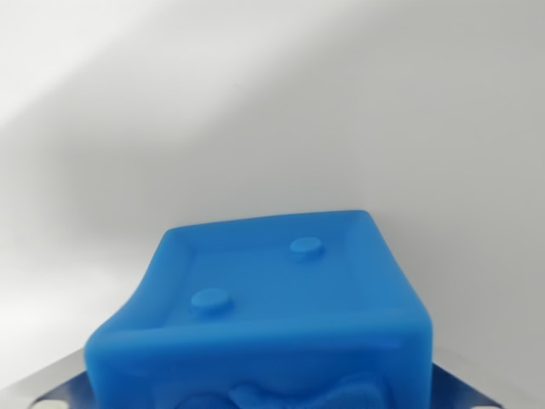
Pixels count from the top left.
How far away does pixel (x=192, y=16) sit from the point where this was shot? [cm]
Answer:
9.9 centimeters
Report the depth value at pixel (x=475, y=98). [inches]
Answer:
4.1 inches
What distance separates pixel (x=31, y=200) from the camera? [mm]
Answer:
112 millimeters
